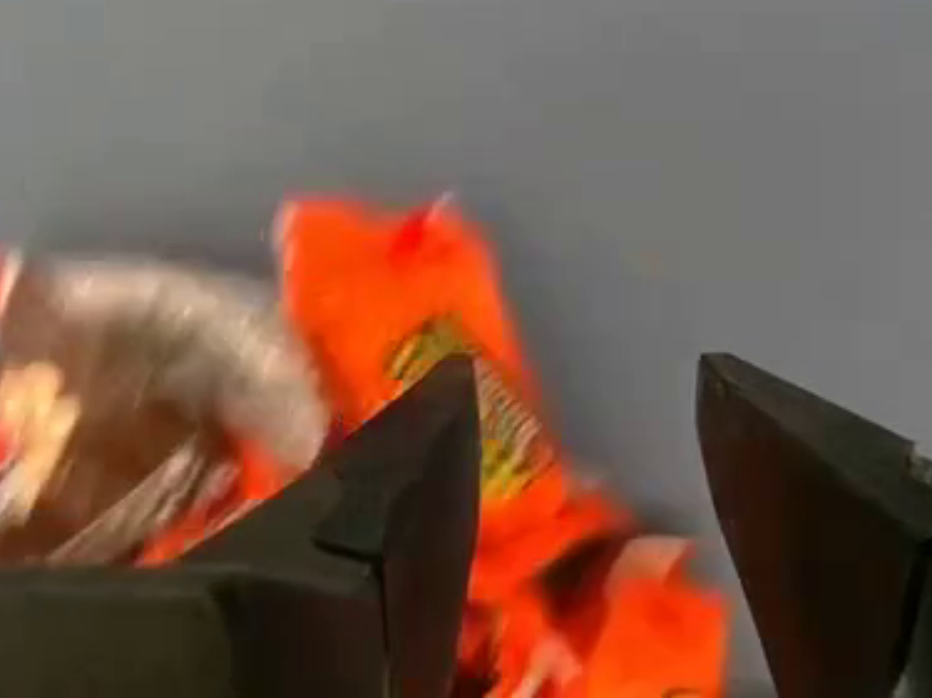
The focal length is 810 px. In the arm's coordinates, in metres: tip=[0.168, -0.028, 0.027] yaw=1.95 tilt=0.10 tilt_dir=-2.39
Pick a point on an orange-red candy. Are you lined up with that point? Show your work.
Orange-red candy: at (416, 314)
Where the gripper would land: (573, 315)
Gap right in the picture ≈ -0.026 m
Gap up in the picture ≈ 0.006 m
Picture right, in the arm's axes = (cos(yaw), sin(yaw)) = (cos(1.95), sin(1.95)) = (-0.370, 0.929)
Picture up, in the arm's axes = (-sin(yaw), cos(yaw)) = (-0.929, -0.370)
Move = gap right × picture right + gap up × picture up = -0.026 × (-0.370, 0.929) + 0.006 × (-0.929, -0.370) = (0.004, -0.026) m
Goal = tip + move = (0.168, -0.028) + (0.004, -0.026) = (0.172, -0.054) m
Length of the move = √(0.004² + (-0.026)²) = 0.026 m
Lined up (within 0.02 m)? 0.026 ≥ 0.02, so no
